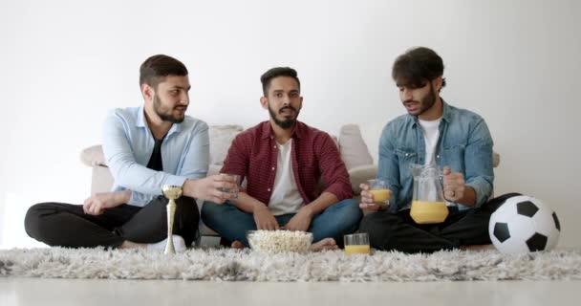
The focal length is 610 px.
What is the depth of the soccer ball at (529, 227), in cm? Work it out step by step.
Edges: (488, 225), (560, 225)
Physical size ≈ 23.3 cm
Apparent size = 560 - 488 = 72 px
Depth = focal length · physical size / apparent size = 610 · 23.3 / 72 = 197.4 cm
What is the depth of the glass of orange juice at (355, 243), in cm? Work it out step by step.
Edges: (343, 243), (369, 243)
Physical size ≈ 8.6 cm
Apparent size = 369 - 343 = 26 px
Depth = focal length · physical size / apparent size = 610 · 8.6 / 26 = 201.8 cm
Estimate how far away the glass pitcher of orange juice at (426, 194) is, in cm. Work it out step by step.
Edges: (430, 165), (428, 224)
Physical size ≈ 19.8 cm
Apparent size = √((430 - 428)² + (224 - 165)²) = 59 px
Depth = focal length · physical size / apparent size = 610 · 19.8 / 59 = 204.7 cm
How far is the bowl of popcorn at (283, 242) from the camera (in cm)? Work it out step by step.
Edges: (247, 240), (312, 240)
Physical size ≈ 22.0 cm
Apparent size = 312 - 247 = 65 px
Depth = focal length · physical size / apparent size = 610 · 22.0 / 65 = 206.5 cm
